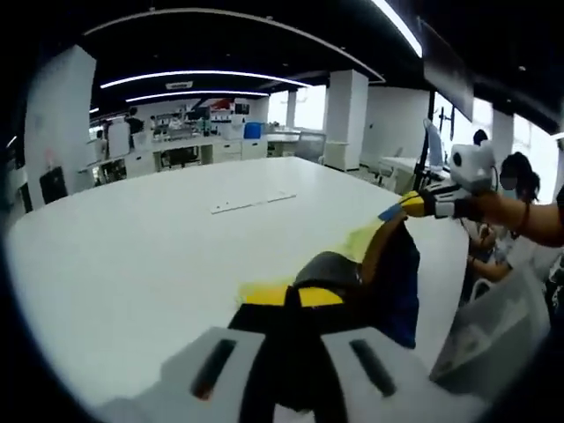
**Question:** Camera distance of the wide white worktop located at (132, 238), in centimeters?
**Answer:** 33.0 centimeters

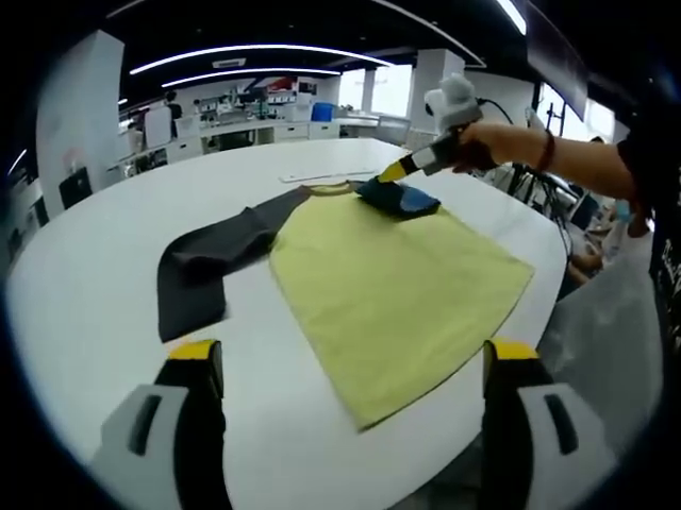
**Question:** Camera distance of the garment located at (393, 283), in centimeters?
**Answer:** 26.5 centimeters

